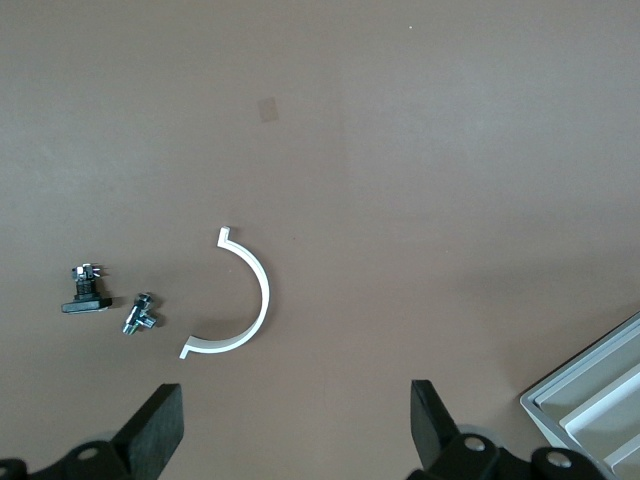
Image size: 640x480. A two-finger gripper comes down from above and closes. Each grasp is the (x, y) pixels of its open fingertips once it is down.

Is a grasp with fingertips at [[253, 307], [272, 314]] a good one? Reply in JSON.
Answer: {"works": true}

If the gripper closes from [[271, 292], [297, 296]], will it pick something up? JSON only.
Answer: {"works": false, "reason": "finger_hits_object"}

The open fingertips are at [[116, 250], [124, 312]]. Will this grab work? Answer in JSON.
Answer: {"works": false, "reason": "misses"}

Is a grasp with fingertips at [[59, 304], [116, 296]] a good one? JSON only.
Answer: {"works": true}

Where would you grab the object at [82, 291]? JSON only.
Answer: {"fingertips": [[72, 262], [102, 315]]}

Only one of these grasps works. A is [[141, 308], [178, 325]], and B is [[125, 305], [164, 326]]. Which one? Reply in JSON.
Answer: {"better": "B", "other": "finger_hits_object"}

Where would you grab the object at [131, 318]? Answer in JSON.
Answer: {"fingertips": [[126, 307], [163, 324]]}

